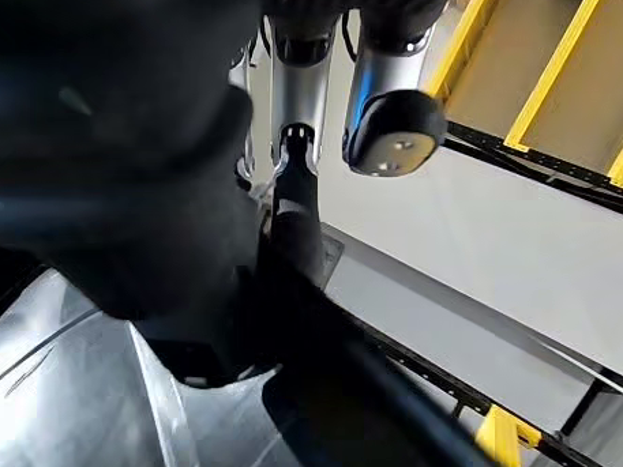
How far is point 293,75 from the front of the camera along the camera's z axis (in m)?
0.128

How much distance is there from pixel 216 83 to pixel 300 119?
0.262 ft

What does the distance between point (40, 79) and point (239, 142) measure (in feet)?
0.106

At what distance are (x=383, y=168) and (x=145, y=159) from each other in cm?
9.1

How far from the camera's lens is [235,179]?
7.5cm

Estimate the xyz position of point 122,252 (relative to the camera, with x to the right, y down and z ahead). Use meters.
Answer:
(-0.030, 0.003, 0.062)

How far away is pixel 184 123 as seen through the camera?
0.060m

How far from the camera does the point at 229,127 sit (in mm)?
68

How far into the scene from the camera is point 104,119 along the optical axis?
0.052m

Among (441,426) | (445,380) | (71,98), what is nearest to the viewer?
(71,98)

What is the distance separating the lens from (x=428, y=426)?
75mm

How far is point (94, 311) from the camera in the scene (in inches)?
6.72

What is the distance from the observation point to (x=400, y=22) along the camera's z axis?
0.296 feet

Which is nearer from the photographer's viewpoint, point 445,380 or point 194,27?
point 194,27

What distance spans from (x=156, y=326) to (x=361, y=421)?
41 millimetres

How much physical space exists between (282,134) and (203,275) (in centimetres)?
8.1

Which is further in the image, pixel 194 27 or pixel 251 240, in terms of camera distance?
pixel 251 240

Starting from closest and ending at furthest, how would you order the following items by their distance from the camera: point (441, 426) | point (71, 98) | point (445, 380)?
point (71, 98) → point (441, 426) → point (445, 380)

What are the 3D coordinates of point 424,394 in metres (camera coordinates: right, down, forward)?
(0.019, 0.028, 0.077)

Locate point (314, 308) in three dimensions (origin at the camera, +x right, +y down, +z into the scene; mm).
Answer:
(0, 15, 83)

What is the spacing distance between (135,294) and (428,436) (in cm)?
5.5

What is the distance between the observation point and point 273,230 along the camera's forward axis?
4.28 inches

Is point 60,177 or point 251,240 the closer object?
point 60,177
